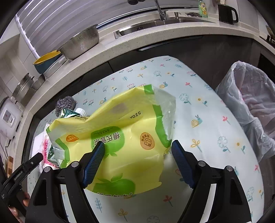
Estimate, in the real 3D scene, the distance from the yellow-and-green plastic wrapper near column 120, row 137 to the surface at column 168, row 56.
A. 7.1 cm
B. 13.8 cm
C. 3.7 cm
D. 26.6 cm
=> D
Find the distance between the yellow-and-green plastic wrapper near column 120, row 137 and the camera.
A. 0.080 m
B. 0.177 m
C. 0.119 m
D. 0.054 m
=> C
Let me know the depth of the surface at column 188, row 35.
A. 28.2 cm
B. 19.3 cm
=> A
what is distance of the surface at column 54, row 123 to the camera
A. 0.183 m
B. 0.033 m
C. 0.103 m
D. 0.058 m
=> C
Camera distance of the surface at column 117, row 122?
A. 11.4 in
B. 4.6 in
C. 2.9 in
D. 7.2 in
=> B
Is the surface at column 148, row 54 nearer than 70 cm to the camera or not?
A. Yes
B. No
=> A
